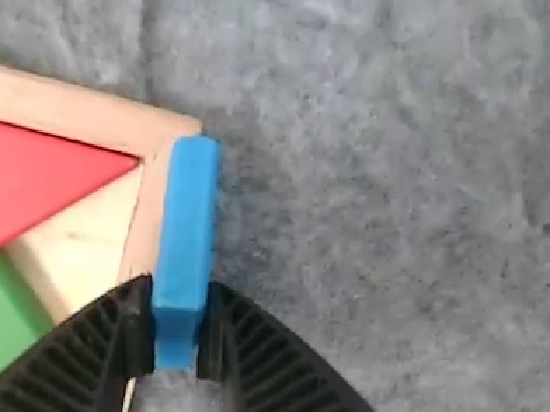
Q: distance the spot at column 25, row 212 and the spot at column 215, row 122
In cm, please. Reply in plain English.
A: They're about 4.4 centimeters apart.
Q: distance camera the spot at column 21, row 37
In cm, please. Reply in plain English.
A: Maybe 12.6 centimeters.
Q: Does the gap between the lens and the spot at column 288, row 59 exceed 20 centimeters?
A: nope
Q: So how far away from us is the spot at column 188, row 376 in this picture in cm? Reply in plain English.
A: The camera is 14.9 centimeters from the spot at column 188, row 376.
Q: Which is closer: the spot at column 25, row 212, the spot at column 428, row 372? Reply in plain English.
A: The spot at column 25, row 212 is nearer.
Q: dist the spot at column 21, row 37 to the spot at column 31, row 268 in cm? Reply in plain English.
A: roughly 4.9 centimeters
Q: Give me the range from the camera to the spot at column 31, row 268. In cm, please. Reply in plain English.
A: Around 13.5 centimeters.
